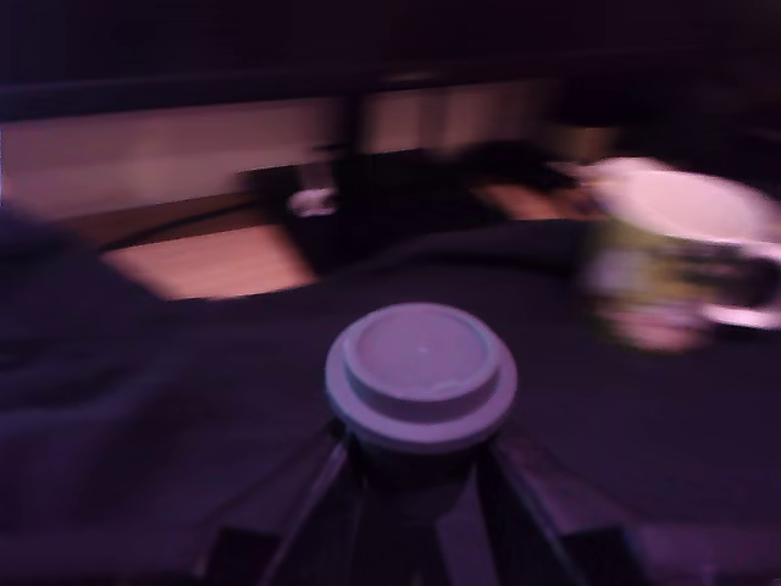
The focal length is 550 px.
[request] Hey, how wide's the coffee capsule?
1. 107 mm
2. 32 mm
3. 58 mm
[reply] 2
[request] What is the depth value of the coffee capsule?
1. 95 mm
2. 65 mm
[reply] 1
